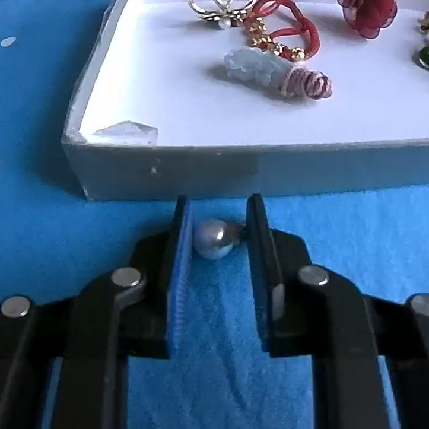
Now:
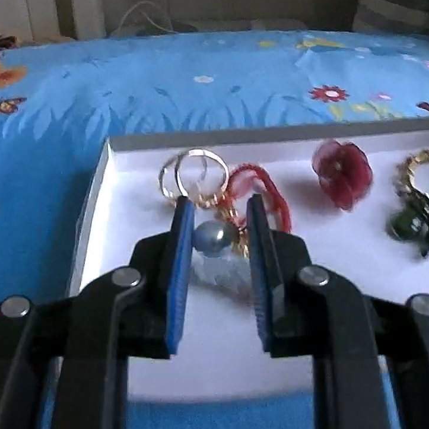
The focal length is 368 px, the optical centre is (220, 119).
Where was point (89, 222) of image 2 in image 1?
[115, 18]
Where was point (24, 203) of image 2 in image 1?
[43, 34]
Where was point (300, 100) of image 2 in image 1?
out of view
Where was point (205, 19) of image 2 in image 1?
out of view
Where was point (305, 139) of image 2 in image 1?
out of view
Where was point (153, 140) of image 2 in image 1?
out of view
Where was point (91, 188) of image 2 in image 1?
out of view
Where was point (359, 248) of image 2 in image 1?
[387, 69]
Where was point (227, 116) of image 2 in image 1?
out of view
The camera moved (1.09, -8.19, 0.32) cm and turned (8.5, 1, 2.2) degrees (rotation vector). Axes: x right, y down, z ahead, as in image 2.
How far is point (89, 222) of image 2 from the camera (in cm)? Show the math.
In image 1: (115, 18)
Lens distortion: too large to triangulate
Depth by eye ≈ 19.1 cm
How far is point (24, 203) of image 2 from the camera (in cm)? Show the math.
In image 1: (43, 34)
Lens distortion: too large to triangulate
Depth by eye ≈ 23.7 cm
